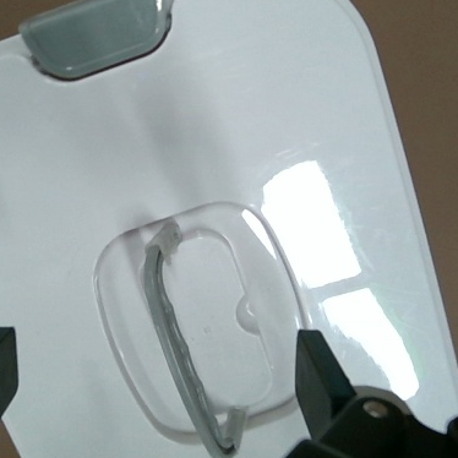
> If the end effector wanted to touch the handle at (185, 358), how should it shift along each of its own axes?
right 0.010 metres, down 0.037 metres, forward 0.073 metres
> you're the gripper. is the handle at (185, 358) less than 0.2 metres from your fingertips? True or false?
true
